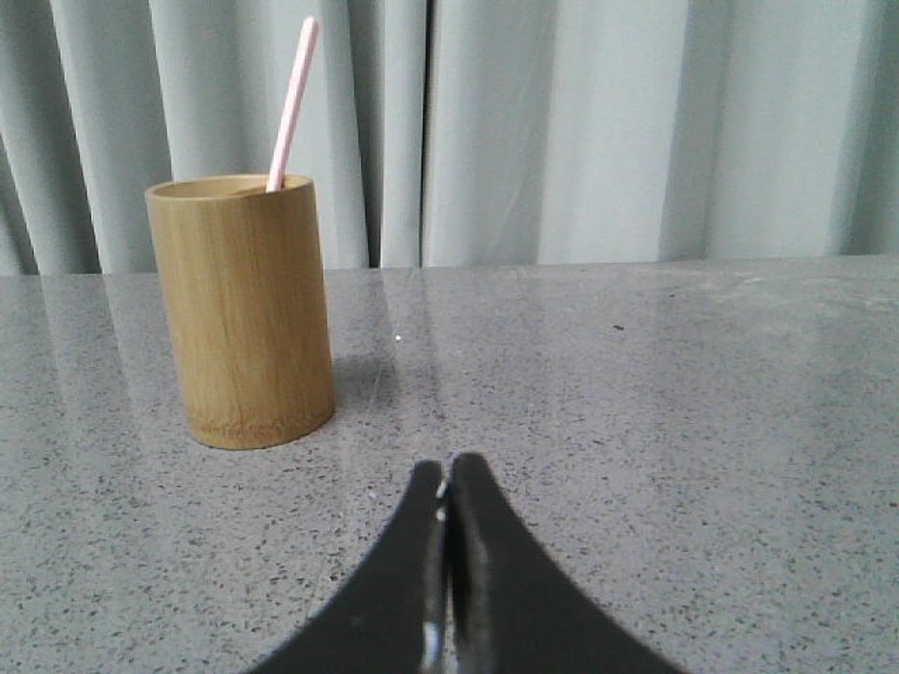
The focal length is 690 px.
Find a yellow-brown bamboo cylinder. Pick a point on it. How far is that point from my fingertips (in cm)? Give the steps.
Where the fingertips would meet: at (463, 510), depth ≈ 11.7 cm
Yellow-brown bamboo cylinder: at (240, 308), depth ≈ 32.6 cm
Forward = object depth − fingertip depth = 32.6 − 11.7 = 20.9 cm
Right of the fingertips ≈ -9.9 cm
Down from the fingertips ≈ -3.8 cm
Distance = √(forward² + right² + down²) = √(20.9² + (-9.9)² + (-3.8)²) = 23.4 cm
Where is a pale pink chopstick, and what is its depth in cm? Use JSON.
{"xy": [291, 103], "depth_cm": 38.3}
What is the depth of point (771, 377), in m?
0.421
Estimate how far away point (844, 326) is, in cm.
49.8
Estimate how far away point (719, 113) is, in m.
0.680
